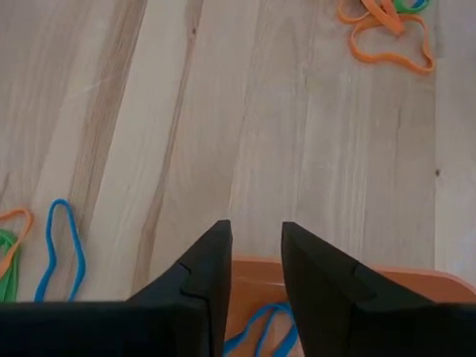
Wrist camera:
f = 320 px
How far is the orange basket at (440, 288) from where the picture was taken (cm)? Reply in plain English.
The orange basket at (440, 288) appears at a camera distance of 15.5 cm.

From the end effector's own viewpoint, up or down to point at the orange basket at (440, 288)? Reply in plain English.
Aiming the end effector at the orange basket at (440, 288) requires, in the camera image, a move down.

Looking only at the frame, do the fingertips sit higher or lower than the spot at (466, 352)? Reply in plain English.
The fingertips are higher in the frame.

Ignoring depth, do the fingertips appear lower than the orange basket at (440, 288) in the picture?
No.

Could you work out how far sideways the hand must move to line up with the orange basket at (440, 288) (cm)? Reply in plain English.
The lateral offset of the orange basket at (440, 288) from the gripper fingertips is 9.2 cm right.

